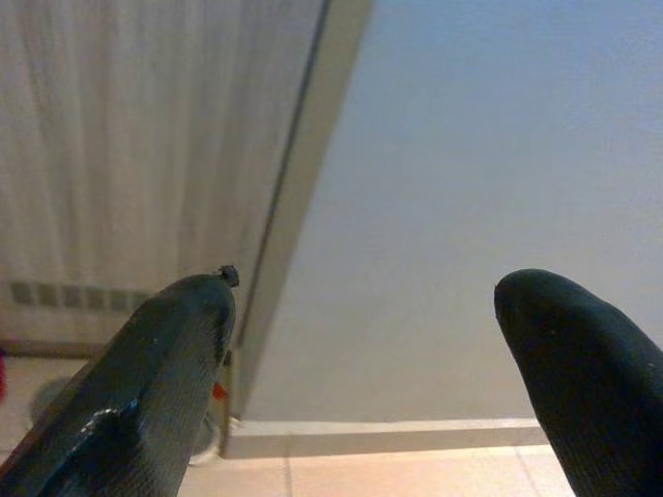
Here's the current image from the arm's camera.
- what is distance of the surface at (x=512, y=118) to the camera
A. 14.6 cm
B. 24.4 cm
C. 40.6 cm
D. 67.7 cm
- C.
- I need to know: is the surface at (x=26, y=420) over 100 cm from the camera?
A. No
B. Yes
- A.
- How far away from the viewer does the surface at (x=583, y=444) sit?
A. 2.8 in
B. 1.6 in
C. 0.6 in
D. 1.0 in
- A.
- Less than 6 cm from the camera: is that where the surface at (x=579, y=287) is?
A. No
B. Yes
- A.
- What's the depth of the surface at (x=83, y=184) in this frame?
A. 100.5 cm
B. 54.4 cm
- B.
